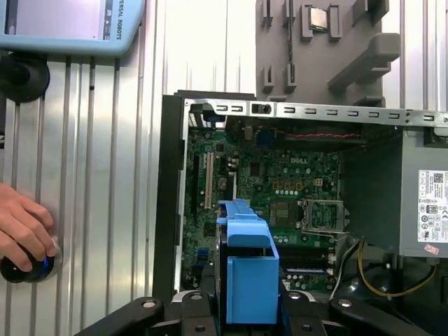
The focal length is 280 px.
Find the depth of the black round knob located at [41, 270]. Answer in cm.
41.2 cm

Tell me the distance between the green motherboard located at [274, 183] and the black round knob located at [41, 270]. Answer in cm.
37.4 cm

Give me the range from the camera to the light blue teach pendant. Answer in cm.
43.1 cm

